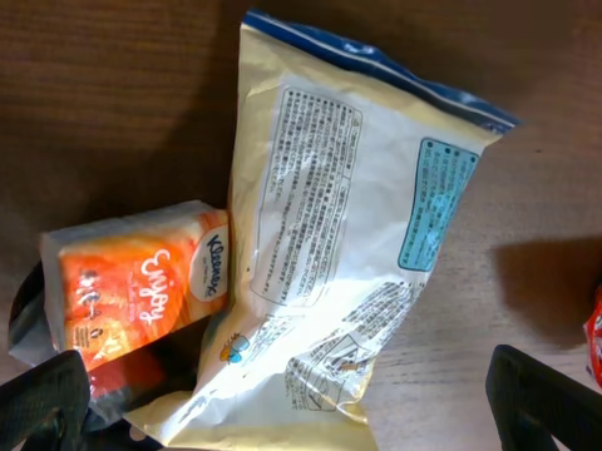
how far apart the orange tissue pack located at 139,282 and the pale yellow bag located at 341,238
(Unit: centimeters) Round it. About 8 cm.
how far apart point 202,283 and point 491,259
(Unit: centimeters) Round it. About 18 cm.
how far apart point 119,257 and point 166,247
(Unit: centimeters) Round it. About 2 cm.
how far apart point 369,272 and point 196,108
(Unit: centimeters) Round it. About 11 cm.
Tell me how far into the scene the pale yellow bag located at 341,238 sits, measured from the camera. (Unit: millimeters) Maybe 165 mm.
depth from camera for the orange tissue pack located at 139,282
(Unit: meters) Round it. It's about 0.16 m away.
